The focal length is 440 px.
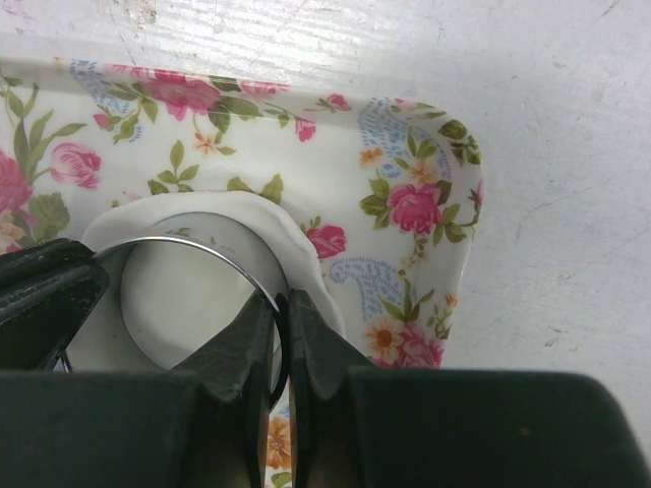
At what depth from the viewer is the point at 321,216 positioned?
0.487ft

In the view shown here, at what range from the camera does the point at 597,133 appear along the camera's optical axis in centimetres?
13.8

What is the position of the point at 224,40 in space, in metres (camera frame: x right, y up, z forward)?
(-0.032, 0.063, 0.135)

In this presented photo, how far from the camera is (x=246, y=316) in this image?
0.113 meters

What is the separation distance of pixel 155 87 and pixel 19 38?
1.99 inches

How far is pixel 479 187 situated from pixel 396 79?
41 millimetres

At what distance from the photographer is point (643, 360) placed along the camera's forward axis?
160 mm

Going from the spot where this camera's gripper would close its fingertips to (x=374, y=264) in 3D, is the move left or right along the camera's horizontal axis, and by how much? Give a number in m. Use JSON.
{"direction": "right", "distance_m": 0.032}

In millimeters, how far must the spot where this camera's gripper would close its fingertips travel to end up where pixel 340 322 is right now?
23

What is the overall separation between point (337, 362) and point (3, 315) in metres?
0.077

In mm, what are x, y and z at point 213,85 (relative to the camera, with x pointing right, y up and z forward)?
(-35, 49, 134)

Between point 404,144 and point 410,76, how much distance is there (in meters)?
0.020

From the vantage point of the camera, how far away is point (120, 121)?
0.142m

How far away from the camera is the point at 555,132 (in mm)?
138

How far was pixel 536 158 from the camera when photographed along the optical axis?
141 millimetres

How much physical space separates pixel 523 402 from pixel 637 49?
0.138 m

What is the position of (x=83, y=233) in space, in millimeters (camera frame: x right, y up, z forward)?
(-85, 4, 148)

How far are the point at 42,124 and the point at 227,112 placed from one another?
66 mm

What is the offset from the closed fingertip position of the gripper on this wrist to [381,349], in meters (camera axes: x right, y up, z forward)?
(0.035, -0.019, 0.011)

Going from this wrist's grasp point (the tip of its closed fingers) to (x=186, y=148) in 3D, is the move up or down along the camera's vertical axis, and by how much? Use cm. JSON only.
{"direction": "up", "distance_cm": 5.0}

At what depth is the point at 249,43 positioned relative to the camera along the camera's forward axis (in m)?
0.134

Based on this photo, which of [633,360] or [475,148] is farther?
[633,360]

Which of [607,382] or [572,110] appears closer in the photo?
[572,110]

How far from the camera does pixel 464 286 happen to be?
0.510 ft
